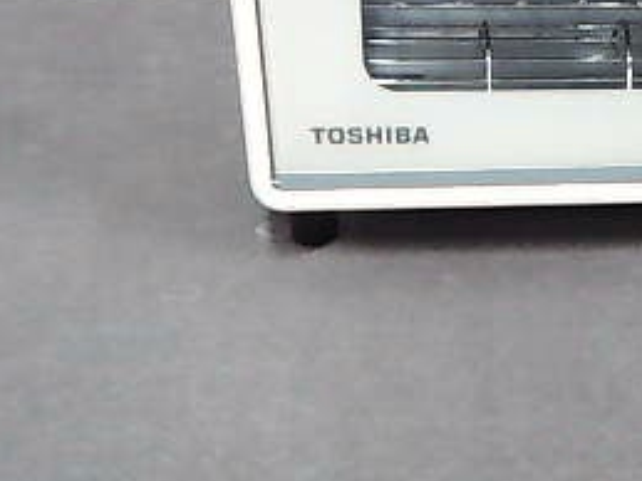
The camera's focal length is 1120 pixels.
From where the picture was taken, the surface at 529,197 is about 0.406 meters away.
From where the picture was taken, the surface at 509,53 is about 0.391 meters away.
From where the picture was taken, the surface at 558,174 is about 0.407 meters away.
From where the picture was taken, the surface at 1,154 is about 0.538 meters away.
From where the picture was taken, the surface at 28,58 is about 0.649 meters away.
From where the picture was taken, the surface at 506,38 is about 0.389 meters away.
